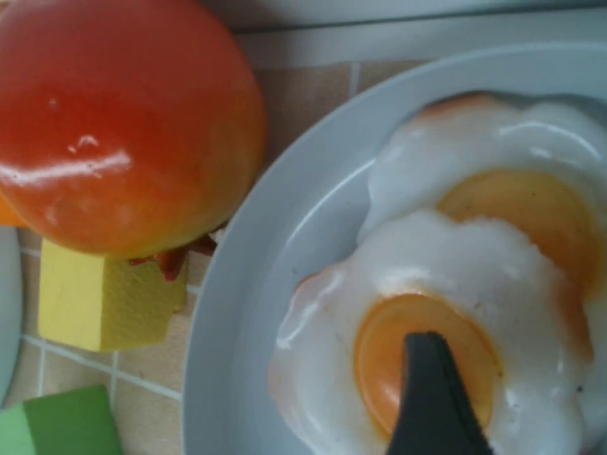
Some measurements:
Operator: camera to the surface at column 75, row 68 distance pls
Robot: 14.0 centimetres
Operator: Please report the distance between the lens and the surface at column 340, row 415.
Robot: 14.5 centimetres
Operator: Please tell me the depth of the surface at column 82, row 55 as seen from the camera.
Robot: 14.1 centimetres
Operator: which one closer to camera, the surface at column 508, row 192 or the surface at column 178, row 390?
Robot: the surface at column 508, row 192
